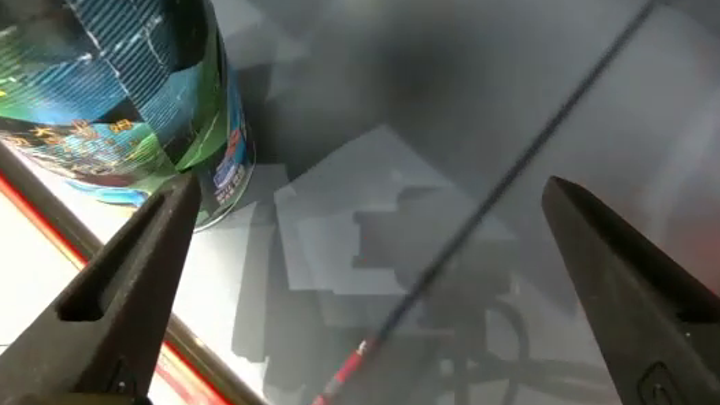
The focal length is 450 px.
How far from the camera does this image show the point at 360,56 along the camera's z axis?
212mm

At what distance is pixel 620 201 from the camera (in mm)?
208

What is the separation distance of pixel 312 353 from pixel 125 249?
0.320ft

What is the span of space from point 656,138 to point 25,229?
283 millimetres

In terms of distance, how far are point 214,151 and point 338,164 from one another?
0.250 ft

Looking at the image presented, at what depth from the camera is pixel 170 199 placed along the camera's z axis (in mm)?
103

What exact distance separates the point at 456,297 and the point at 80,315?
0.458 ft

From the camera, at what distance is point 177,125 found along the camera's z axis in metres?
0.094

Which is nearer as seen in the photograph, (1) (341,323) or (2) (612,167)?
(1) (341,323)

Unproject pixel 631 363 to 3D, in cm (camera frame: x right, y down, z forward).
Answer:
(5.1, 3.0, 8.6)

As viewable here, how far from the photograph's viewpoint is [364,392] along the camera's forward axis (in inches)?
6.52

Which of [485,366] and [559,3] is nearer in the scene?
[485,366]

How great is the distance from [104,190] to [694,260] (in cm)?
23.6

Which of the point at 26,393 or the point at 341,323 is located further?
the point at 341,323

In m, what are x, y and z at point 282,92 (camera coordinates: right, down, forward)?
(-0.035, -0.049, 0.200)

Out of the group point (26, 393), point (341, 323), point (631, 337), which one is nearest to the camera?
point (26, 393)

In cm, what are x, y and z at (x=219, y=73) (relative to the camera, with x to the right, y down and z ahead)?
(-3.3, -3.0, 10.3)

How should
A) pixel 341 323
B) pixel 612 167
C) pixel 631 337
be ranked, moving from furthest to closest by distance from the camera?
1. pixel 612 167
2. pixel 341 323
3. pixel 631 337

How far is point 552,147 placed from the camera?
21.2cm

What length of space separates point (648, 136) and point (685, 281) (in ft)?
0.548

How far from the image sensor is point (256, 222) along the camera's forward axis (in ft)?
0.589

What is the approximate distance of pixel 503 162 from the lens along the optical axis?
205mm

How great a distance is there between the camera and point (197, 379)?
0.160m
